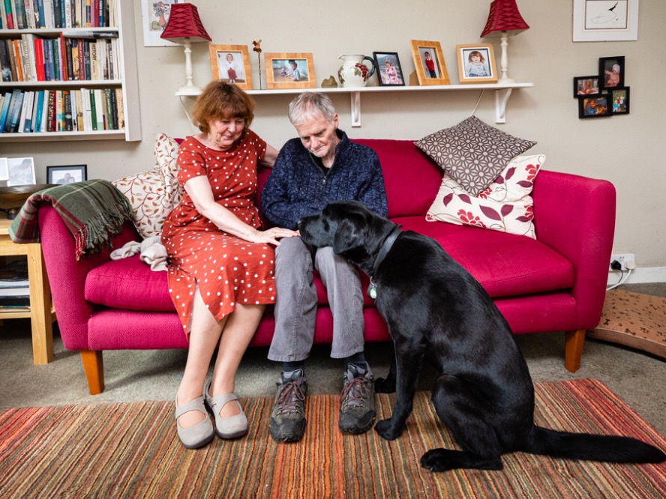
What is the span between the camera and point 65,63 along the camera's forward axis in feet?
8.89

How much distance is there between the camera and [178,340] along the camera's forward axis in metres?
1.93

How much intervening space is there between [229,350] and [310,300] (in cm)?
29

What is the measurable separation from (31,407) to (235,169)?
103 cm

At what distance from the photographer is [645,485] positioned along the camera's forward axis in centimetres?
138

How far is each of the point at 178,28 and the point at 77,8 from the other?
0.49m

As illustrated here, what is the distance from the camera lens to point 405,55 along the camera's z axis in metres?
2.95

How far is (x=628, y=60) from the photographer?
10.0 ft

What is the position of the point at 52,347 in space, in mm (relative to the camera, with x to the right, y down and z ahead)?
(-1119, 390, 2357)

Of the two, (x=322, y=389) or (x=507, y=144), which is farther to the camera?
(x=507, y=144)

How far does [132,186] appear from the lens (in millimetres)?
2268

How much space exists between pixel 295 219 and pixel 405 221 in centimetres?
61

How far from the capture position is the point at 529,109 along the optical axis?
306 cm

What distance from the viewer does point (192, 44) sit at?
2.88 m

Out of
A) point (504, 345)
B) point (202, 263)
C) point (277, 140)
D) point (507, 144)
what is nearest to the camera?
point (504, 345)

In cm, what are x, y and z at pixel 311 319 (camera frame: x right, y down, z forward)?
(-7, 22, 185)

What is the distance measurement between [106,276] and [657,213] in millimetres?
2875

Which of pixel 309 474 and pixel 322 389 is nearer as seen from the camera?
pixel 309 474

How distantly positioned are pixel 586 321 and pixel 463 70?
143 centimetres

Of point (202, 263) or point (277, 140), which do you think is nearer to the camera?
point (202, 263)

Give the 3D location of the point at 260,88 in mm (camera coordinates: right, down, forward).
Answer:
(-356, -796, 2891)

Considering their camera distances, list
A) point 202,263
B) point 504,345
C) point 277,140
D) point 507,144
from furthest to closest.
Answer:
point 277,140 → point 507,144 → point 202,263 → point 504,345

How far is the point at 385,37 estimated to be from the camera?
292 centimetres
